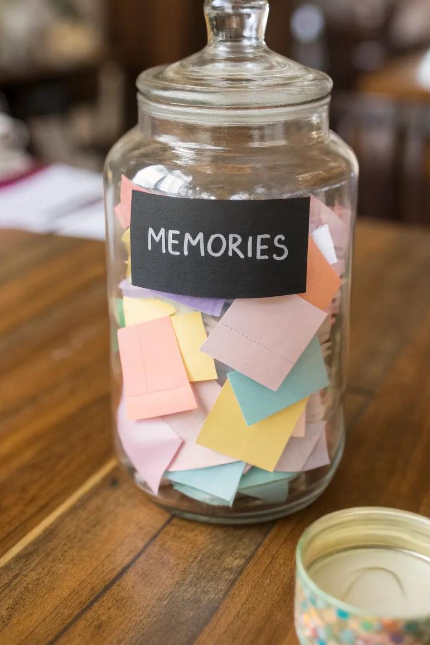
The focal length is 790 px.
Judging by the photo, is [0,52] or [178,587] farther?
[0,52]

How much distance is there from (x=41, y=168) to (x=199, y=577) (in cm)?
122

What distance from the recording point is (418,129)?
7.81 ft

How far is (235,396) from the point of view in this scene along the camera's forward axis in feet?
1.67

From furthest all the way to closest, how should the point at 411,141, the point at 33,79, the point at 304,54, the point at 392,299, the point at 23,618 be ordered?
the point at 304,54, the point at 33,79, the point at 411,141, the point at 392,299, the point at 23,618

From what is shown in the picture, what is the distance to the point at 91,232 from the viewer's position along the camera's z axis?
3.89 feet

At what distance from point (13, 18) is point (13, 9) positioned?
5 centimetres

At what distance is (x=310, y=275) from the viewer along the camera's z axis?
1.65ft

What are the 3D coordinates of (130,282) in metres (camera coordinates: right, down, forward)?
(-0.06, -0.03, 0.53)

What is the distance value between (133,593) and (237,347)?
16 centimetres

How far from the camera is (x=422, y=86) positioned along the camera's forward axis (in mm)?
2728

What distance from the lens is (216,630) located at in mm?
454

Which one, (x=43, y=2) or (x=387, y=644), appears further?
(x=43, y=2)

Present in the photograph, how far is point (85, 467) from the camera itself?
621mm

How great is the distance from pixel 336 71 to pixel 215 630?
478 centimetres

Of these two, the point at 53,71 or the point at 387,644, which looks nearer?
the point at 387,644

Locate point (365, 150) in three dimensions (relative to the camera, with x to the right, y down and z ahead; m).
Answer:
(0.47, -0.53, 2.42)

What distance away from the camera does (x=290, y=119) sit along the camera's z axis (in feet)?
1.63

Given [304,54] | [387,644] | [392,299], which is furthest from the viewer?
[304,54]

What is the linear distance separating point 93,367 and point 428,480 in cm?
34

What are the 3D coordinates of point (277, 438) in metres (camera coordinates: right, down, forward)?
(0.04, 0.08, 0.52)

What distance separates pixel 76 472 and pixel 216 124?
11.5 inches

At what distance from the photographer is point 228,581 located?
49 centimetres
